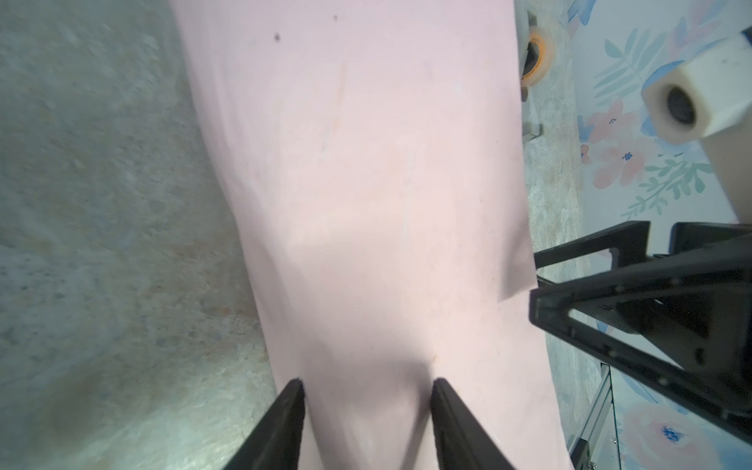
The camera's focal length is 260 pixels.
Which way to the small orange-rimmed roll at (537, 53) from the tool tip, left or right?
right
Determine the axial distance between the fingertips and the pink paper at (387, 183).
0.8 centimeters
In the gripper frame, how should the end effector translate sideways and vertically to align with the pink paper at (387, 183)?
0.5 centimeters right, then 6.9 centimeters up
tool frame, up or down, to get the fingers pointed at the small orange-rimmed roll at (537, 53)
up
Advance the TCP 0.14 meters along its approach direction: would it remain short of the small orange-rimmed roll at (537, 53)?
yes
